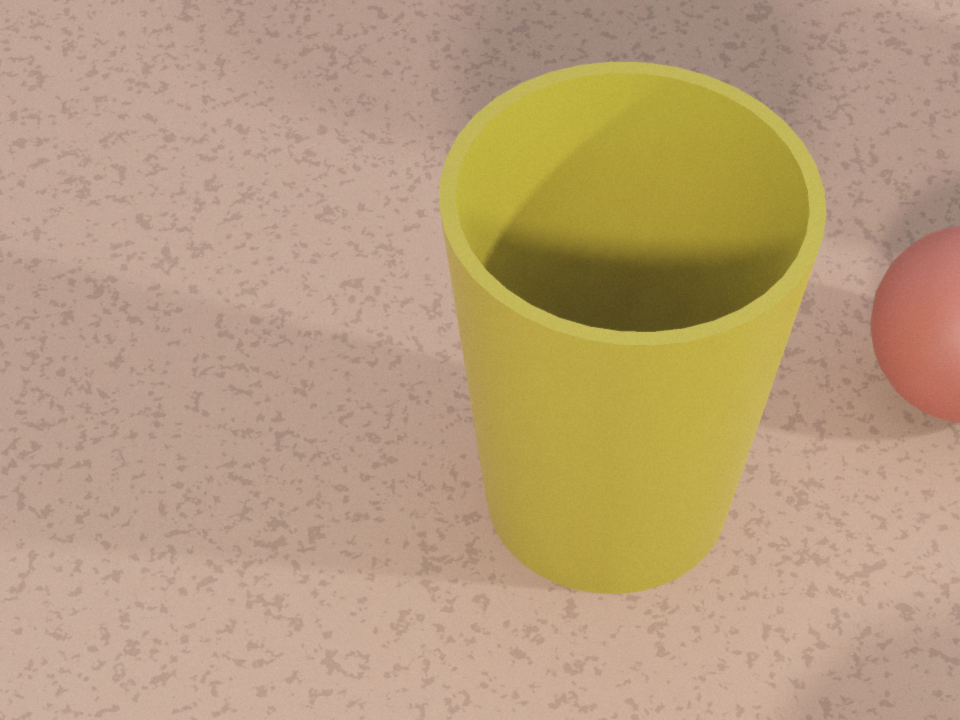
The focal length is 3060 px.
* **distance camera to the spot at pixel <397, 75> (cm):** 69.0
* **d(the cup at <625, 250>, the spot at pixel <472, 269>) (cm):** 6.9
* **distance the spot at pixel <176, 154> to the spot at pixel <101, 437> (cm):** 8.0
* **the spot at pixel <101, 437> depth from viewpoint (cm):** 62.2
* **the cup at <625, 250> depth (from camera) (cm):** 59.8
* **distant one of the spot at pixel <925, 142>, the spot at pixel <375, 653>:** spot at pixel <925, 142>
